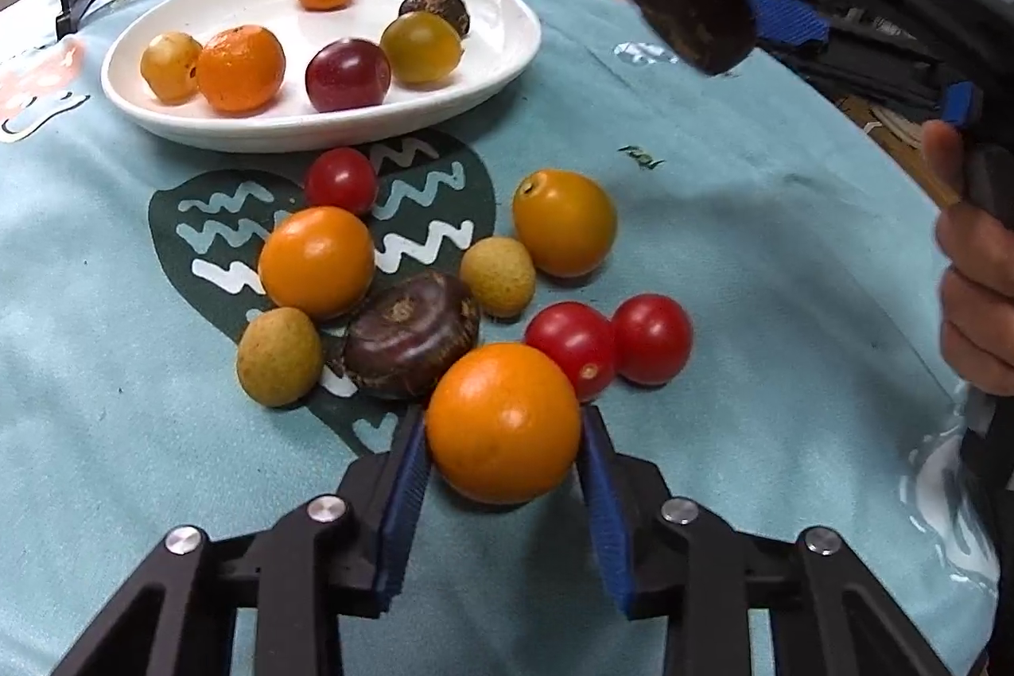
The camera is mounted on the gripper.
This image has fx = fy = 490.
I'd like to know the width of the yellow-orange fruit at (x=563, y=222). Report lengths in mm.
Roughly 37 mm
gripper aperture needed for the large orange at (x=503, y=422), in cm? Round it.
Roughly 4 cm
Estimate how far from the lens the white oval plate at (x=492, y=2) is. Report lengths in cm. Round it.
Roughly 29 cm
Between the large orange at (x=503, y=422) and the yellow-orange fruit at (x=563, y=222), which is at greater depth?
The yellow-orange fruit
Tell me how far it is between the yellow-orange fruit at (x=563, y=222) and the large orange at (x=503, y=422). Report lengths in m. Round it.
Roughly 0.08 m
